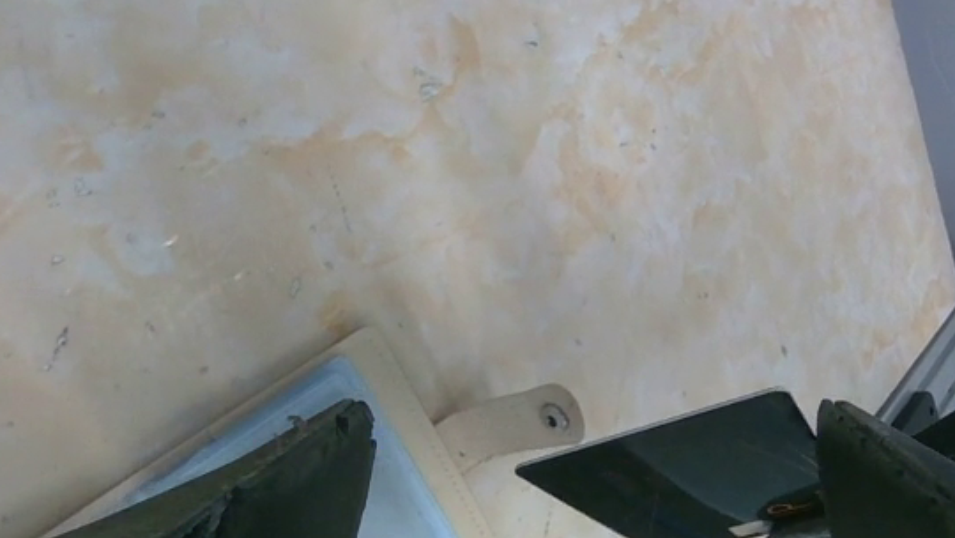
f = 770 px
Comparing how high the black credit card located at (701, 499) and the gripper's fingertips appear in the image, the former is lower.
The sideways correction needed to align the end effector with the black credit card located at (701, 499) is 0.028 metres to the right.
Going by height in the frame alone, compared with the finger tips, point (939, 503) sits lower.
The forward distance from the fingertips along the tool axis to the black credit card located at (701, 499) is 0.009 metres.
